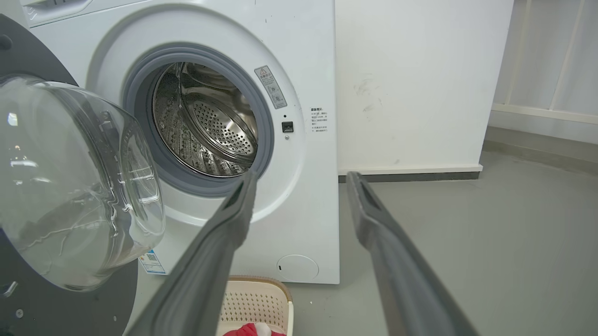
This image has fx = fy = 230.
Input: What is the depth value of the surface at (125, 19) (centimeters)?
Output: 40.8 centimeters.
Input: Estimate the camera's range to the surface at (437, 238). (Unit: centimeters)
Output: 78.8 centimeters.
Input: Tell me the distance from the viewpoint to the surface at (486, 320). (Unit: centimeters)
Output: 53.6 centimeters.
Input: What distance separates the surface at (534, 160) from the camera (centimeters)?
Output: 118.1 centimeters.
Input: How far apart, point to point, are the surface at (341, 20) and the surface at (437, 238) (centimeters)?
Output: 87.0 centimeters.
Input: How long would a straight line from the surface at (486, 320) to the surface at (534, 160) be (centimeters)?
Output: 111.1 centimeters.
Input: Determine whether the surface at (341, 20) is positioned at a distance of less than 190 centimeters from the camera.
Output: Yes.
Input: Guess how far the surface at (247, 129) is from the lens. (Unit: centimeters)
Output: 89.0 centimeters.
